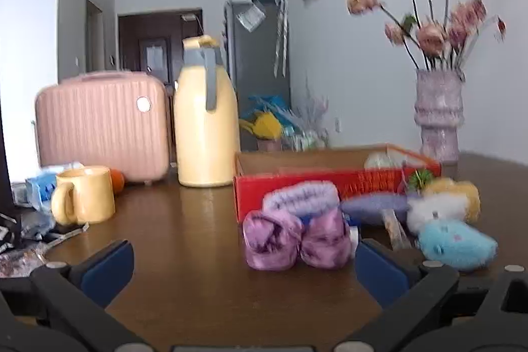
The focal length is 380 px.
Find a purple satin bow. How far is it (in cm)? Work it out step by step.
Pixel: (296, 239)
Edge pixels: (244, 241), (350, 237)
Span in the image = √((350 - 244)² + (241 - 237)²) = 106 px
True span ≈ 11.2 cm
Depth = focal length × true span / span in the image = 380 × 11.2 / 106 = 40.2 cm
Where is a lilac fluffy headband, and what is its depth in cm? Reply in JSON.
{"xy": [301, 198], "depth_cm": 49.0}
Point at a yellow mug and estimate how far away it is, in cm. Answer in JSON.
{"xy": [85, 202], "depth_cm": 55.5}
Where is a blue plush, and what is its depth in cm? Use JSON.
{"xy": [457, 244], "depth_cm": 33.3}
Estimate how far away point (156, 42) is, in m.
4.934
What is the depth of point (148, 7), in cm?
481.6
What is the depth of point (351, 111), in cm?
207.2
